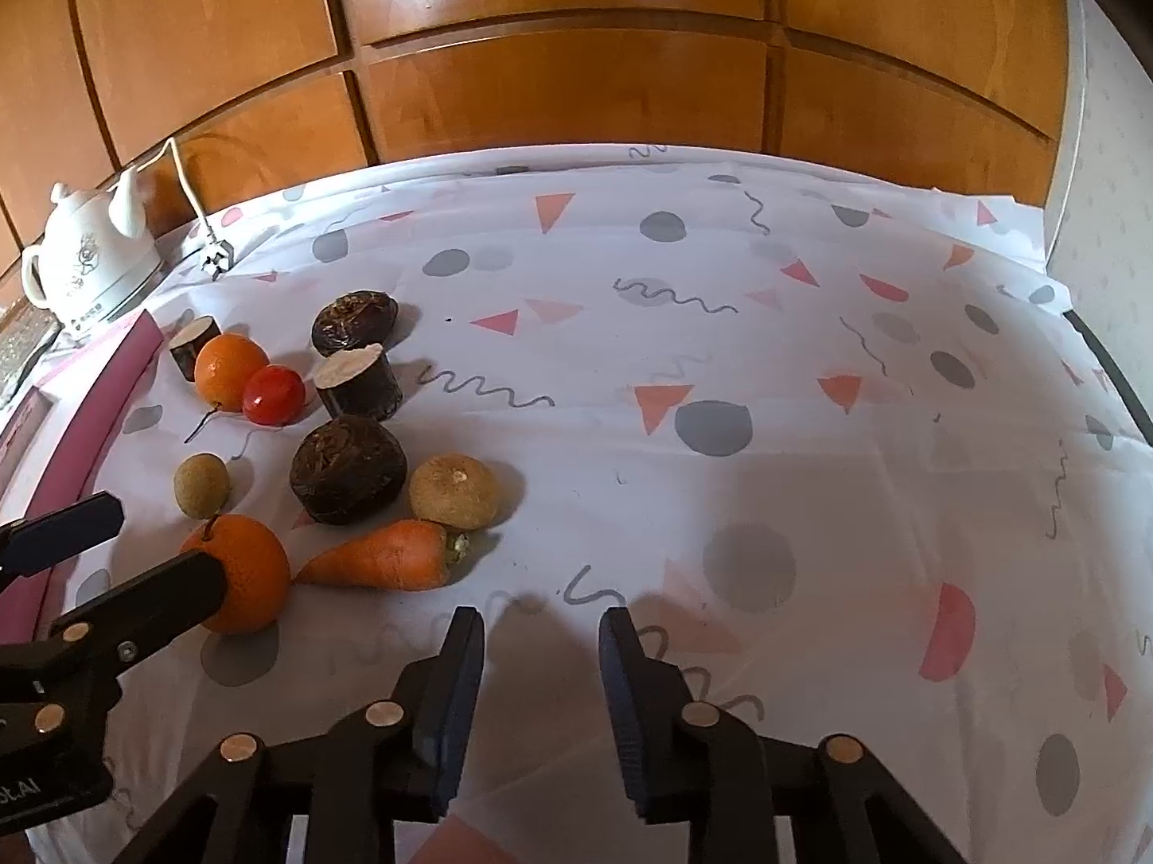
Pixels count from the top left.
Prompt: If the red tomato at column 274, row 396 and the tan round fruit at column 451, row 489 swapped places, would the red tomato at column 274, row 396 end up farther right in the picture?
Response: yes

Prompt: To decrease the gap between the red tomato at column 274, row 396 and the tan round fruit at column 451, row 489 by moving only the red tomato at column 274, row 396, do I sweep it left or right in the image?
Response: right

